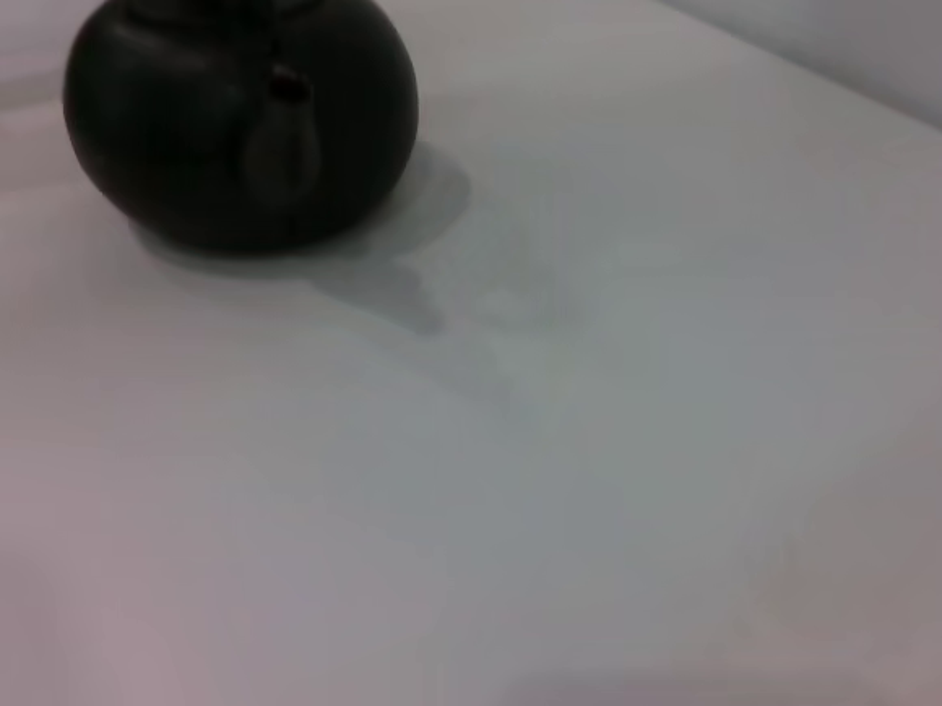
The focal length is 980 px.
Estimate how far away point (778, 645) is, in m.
0.238
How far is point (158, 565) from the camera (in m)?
0.260
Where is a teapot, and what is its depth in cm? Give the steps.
Pixel: (241, 122)
Edge pixels: (67, 128), (416, 128)
Apparent size = 416 - 67 = 349 px
Real size ≈ 12.3 cm
Distance = focal length × real size / apparent size = 980 × 12.3 / 349 = 34.5 cm
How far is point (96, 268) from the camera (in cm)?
37.4
